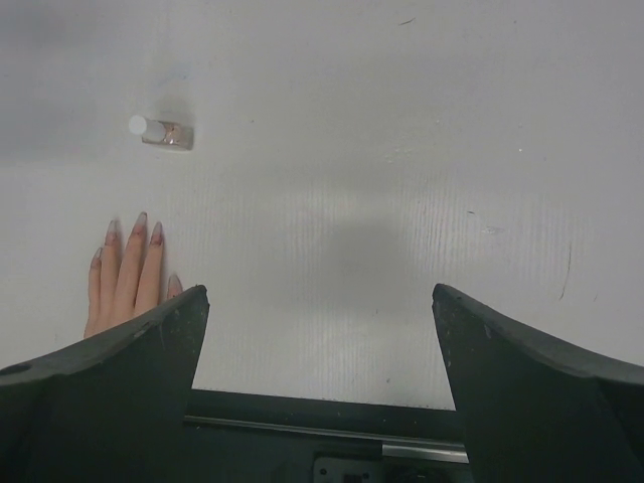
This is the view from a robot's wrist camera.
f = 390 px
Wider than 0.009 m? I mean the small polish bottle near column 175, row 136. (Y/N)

Y

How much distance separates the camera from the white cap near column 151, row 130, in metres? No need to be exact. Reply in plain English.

The white cap near column 151, row 130 is at a depth of 0.32 m.

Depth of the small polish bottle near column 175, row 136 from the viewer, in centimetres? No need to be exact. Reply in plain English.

Looking through the camera, the small polish bottle near column 175, row 136 is about 35 cm away.

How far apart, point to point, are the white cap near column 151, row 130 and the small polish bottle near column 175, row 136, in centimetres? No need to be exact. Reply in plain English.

In the real scene, the white cap near column 151, row 130 and the small polish bottle near column 175, row 136 are separated by 3 cm, point to point.

